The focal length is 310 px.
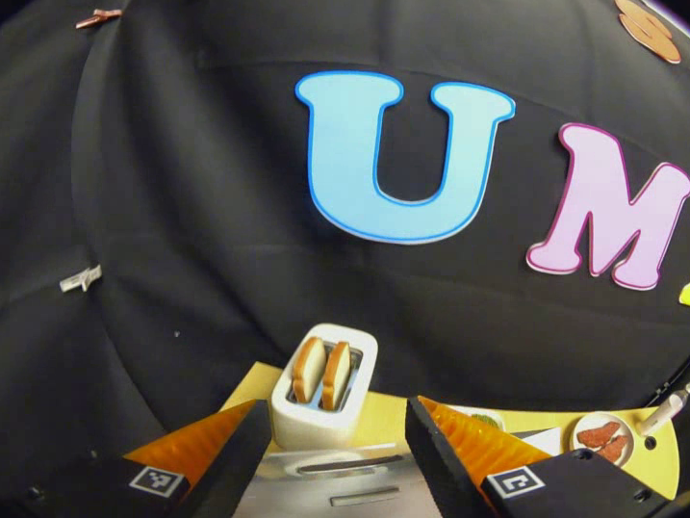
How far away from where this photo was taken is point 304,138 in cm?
47.4

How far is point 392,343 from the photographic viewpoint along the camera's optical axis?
1.928 feet

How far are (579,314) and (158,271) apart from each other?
0.899m

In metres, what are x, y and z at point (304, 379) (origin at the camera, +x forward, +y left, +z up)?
(0.393, 0.055, -0.189)

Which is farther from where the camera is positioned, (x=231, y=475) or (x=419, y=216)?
(x=419, y=216)

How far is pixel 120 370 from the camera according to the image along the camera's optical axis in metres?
0.592

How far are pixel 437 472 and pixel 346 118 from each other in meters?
0.501

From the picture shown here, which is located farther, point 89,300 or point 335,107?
point 89,300

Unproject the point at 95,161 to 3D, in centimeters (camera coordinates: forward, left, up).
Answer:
(45.4, 51.5, 24.3)

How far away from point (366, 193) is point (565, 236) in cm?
36.2

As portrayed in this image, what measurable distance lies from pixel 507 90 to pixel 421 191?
249 mm

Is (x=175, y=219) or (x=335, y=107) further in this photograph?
(x=175, y=219)

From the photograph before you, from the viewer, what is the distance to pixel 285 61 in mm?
410

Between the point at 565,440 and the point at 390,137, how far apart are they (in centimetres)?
77.0

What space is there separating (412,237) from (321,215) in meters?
0.158

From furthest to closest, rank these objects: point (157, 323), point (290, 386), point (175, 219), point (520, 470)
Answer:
point (157, 323) > point (175, 219) > point (290, 386) > point (520, 470)

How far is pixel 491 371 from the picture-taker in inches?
22.63

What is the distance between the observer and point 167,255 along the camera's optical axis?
1.881ft

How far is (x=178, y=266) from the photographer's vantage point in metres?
0.585

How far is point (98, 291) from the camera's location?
54.2cm

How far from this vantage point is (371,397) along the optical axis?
0.574 m

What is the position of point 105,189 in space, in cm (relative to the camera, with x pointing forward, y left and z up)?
(48.8, 50.1, 17.6)

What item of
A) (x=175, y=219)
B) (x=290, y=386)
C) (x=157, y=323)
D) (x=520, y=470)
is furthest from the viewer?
(x=157, y=323)
